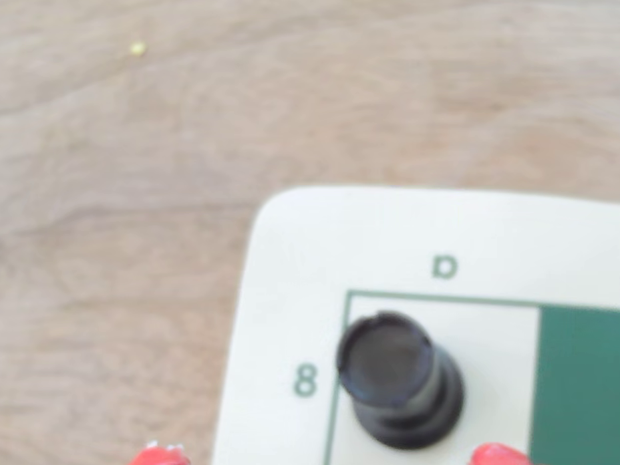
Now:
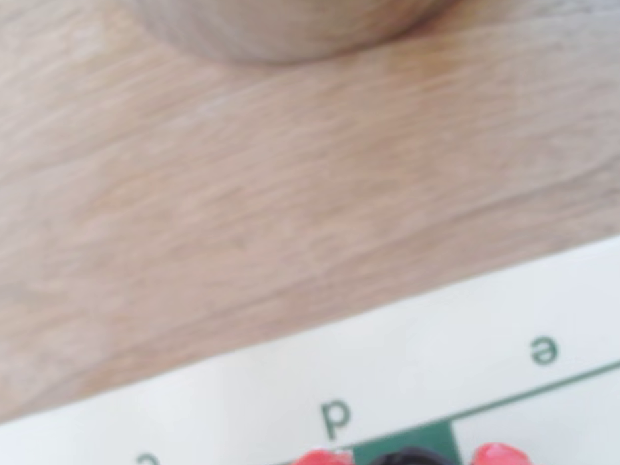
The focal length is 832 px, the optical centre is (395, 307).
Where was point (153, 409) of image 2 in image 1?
out of view
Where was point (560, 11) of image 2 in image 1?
out of view
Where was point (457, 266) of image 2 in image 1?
out of view
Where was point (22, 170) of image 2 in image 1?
out of view
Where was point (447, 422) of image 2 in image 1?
out of view
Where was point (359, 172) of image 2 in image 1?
out of view
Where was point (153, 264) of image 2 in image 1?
out of view
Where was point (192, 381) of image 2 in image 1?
out of view
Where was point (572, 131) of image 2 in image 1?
out of view
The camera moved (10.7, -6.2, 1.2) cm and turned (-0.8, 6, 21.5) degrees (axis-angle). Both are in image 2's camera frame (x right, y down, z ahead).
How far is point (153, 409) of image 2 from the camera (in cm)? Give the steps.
Same point in image 1: out of view, so can't triangulate
Depth by eye ≈ 14.8 cm
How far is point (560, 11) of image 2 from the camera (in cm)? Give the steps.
Same point in image 1: out of view, so can't triangulate
Depth by eye ≈ 15.6 cm
